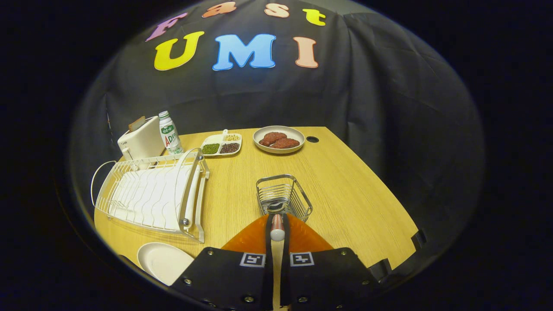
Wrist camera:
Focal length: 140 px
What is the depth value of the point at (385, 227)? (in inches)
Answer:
Along the camera's viewing axis, the point at (385, 227) is 8.7 inches out.
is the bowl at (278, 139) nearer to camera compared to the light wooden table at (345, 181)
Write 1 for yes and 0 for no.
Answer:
0
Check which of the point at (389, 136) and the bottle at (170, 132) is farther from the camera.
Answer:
Comparing how far the point at (389, 136) and the bottle at (170, 132) are from the camera, the farther is the point at (389, 136).
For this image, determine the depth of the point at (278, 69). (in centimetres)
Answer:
The point at (278, 69) lies at roughly 65.3 centimetres from the camera.
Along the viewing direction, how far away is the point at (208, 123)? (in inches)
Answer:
The point at (208, 123) sits 28.9 inches from the camera.
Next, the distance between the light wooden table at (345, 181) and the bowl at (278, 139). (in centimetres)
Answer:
Going straight from the light wooden table at (345, 181) to the bowl at (278, 139) covers 31.1 centimetres.
